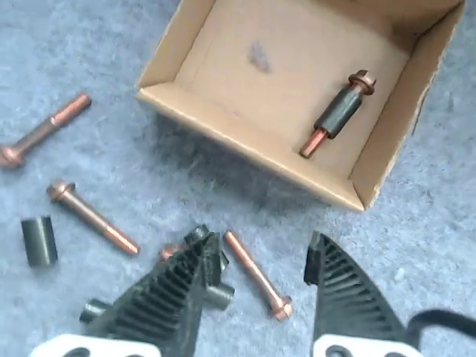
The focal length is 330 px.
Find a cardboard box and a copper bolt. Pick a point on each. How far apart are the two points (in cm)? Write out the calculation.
Cardboard box: pixel (201, 79), depth ≈ 24.6 cm
Copper bolt: pixel (60, 191), depth ≈ 22.8 cm
Gap across the image ≈ 12.3 cm
Depth gap = 24.6 - 22.8 = 1.8 cm
Total distance = sqrt(gap across the image^2 + depth gap^2) = sqrt(12.3^2 + 1.8^2) = 12.4 cm
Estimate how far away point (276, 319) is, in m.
0.250
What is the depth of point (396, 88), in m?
0.249
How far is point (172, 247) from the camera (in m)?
0.236
